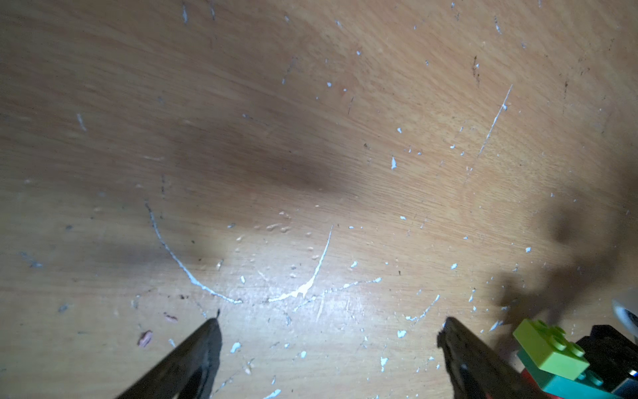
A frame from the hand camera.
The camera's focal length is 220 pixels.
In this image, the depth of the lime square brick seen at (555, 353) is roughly 19 centimetres.
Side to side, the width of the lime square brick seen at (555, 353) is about 4 centimetres.
